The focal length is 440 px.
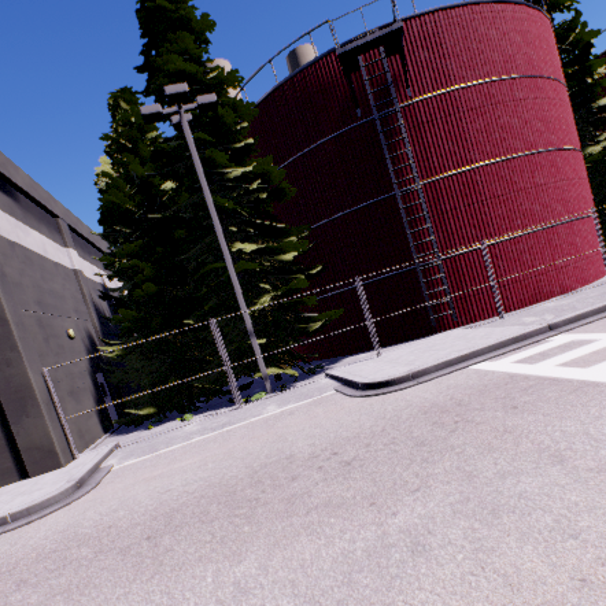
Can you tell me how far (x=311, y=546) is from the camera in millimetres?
4496

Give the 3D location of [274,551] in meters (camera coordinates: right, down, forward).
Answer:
(-0.31, 2.79, 4.63)

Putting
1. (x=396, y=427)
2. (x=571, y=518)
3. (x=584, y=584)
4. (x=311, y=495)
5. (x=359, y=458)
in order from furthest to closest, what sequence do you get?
(x=396, y=427) > (x=359, y=458) > (x=311, y=495) > (x=571, y=518) > (x=584, y=584)

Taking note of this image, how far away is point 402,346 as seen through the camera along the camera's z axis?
16.5 m

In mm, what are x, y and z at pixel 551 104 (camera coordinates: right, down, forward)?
(10904, -8504, 19726)

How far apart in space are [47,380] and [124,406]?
856cm

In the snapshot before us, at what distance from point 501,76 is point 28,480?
22139 mm

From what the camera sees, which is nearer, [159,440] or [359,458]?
[359,458]

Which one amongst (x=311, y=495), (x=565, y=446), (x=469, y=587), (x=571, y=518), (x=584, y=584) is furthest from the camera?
(x=311, y=495)

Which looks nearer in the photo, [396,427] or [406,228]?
[396,427]

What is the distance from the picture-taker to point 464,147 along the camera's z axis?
18109 mm

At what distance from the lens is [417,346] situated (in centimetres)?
1527

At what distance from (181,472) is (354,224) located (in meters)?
13.1

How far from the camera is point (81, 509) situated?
8710mm

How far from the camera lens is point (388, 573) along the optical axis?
362cm

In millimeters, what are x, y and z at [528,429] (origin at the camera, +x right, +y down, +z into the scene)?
(3156, 1779, 5796)

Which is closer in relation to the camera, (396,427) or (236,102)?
(396,427)

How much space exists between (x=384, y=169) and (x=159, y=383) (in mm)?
12659

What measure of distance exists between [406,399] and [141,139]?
1968cm

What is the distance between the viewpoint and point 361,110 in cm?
1875

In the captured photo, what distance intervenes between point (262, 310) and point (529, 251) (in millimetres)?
11292

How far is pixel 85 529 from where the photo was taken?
7.37 meters

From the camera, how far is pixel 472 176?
59.3 ft
